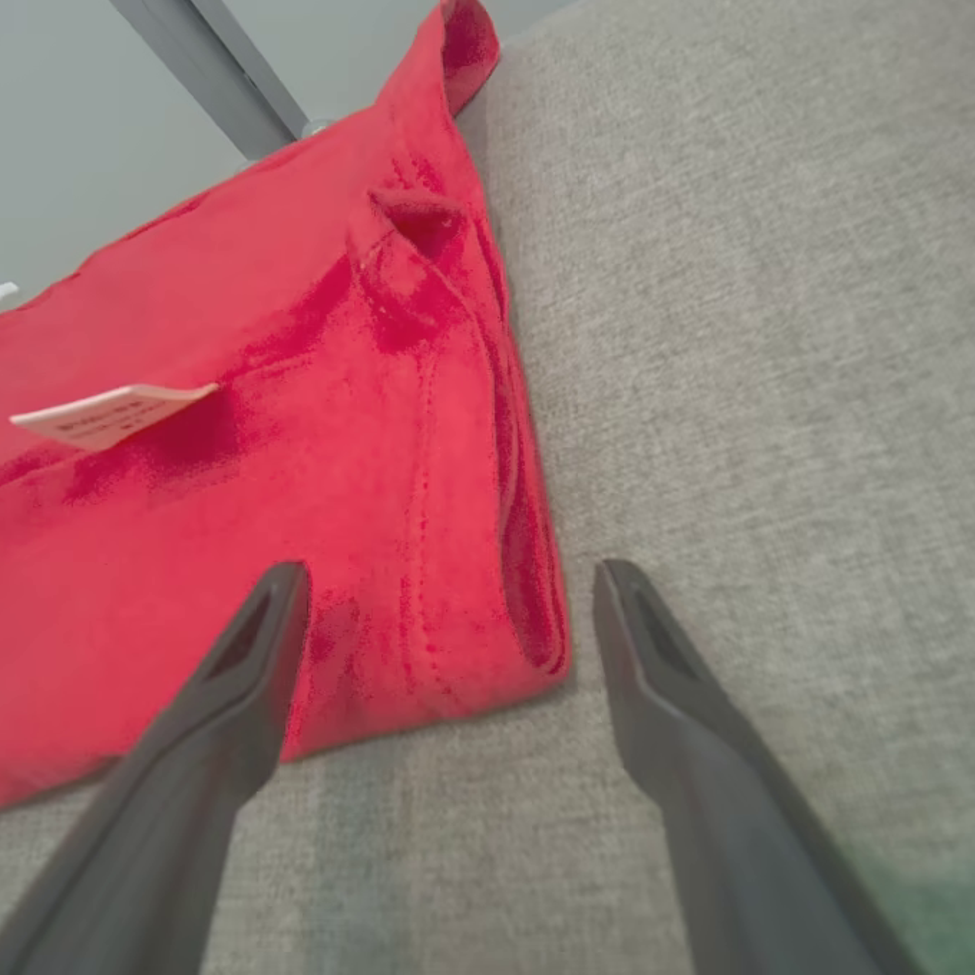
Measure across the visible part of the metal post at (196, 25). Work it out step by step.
Physical span ≈ 6.3 cm
Endpoints: (159, 58), (223, 2)
Apparent span = √((223 - 159)² + (58 - 2)²) = 85 px
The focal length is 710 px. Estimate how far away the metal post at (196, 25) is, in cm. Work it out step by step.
Distance = focal length · physical span / apparent span = 710 · 6.3 / 85 = 52.6 cm
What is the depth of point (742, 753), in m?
0.070
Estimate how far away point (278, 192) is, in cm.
22.5
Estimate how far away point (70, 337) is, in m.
0.240
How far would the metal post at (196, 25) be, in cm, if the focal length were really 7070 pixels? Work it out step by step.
Distance = focal length · physical span / apparent span = 7070 · 6.3 / 85 = 524.0 cm
